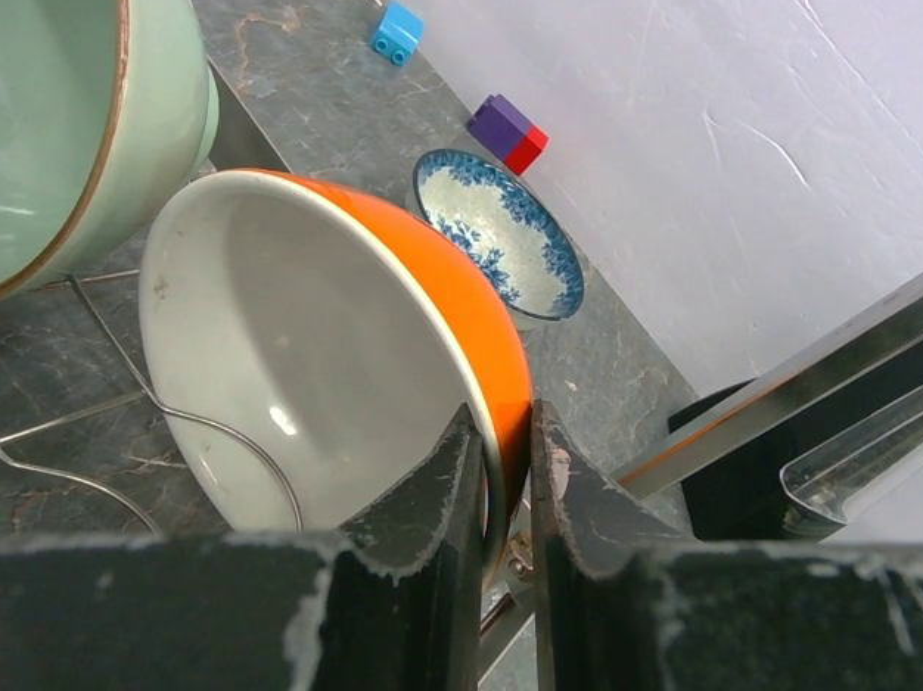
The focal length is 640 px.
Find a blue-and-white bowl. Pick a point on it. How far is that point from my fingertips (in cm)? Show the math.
Where the fingertips would meet: pixel (507, 419), depth ≈ 14.9 cm
Blue-and-white bowl: pixel (468, 198), depth ≈ 39.1 cm
Forward = object depth − fingertip depth = 39.1 − 14.9 = 24.2 cm
Right of the fingertips ≈ -2.7 cm
Down from the fingertips ≈ -10.5 cm
Total distance = √(forward² + right² + down²) = √(24.2² + (-2.7)² + (-10.5)²) = 26.5 cm
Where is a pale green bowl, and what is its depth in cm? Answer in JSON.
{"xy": [47, 97], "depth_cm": 18.7}
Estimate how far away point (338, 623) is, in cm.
3.8
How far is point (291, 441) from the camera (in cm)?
18.3
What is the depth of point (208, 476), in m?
0.175
